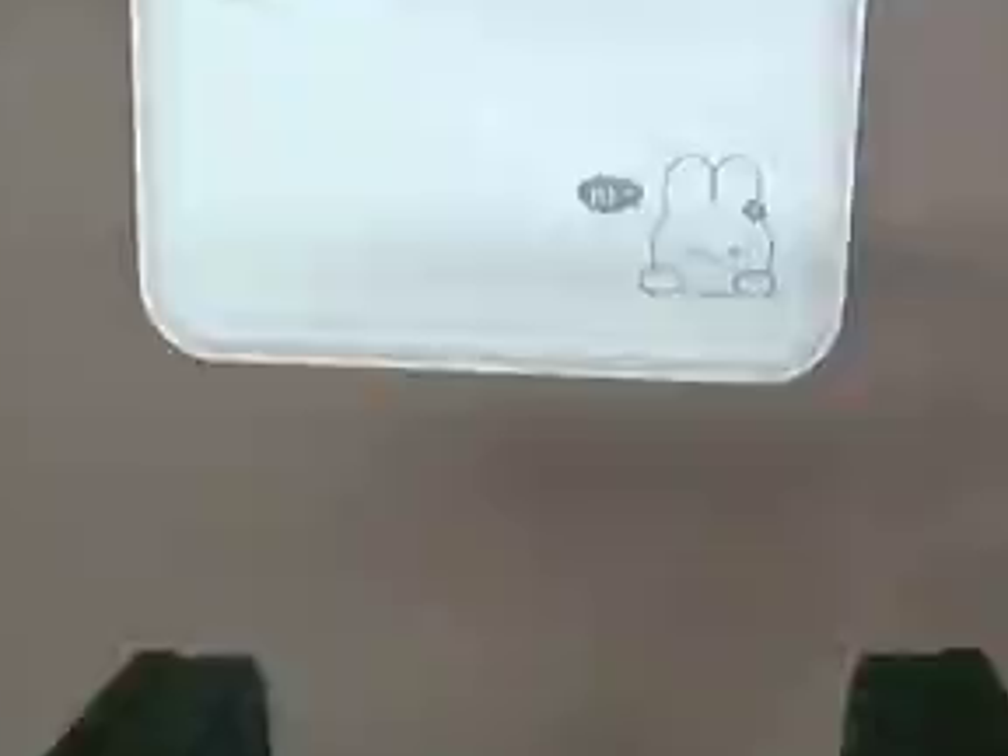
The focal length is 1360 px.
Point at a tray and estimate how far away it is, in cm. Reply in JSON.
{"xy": [502, 103], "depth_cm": 58.5}
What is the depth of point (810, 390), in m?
0.613
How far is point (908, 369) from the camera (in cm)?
61.1
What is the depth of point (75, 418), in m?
0.613
